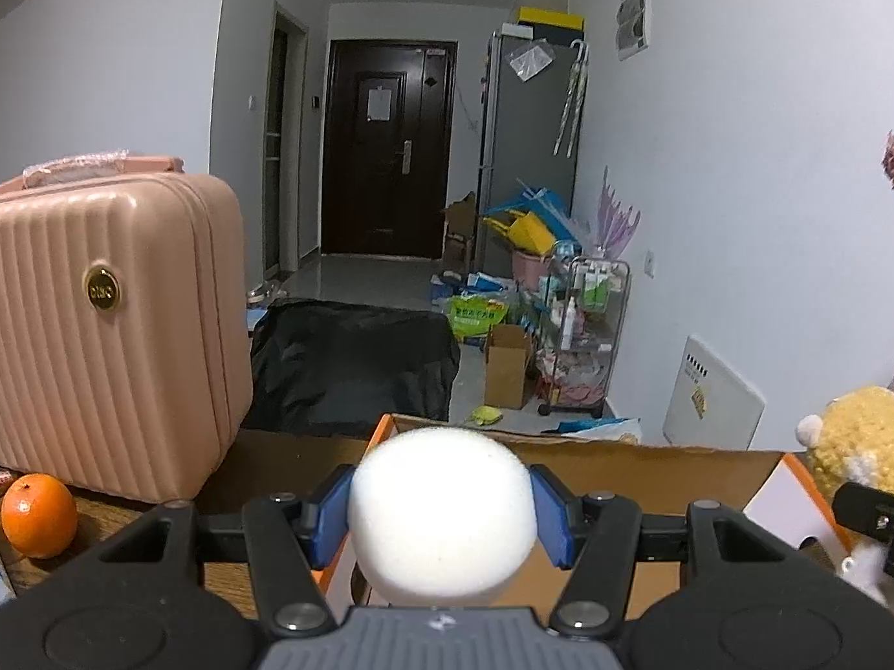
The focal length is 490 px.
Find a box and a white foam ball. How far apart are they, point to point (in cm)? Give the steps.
Box: pixel (510, 346), depth ≈ 202.5 cm
White foam ball: pixel (441, 501), depth ≈ 12.5 cm
Gap in the image plane ≈ 29.0 cm
Depth gap = 202.5 − 12.5 = 190.0 cm
Distance = √(gap in the image plane² + depth gap²) = √(29.0² + 190.0²) = 192.2 cm
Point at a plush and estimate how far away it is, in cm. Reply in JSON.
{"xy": [847, 431], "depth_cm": 14.9}
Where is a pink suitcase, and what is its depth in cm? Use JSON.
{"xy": [89, 341], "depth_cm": 24.5}
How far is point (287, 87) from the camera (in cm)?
329.6
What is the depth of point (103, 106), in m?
1.943
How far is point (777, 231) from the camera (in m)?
0.886
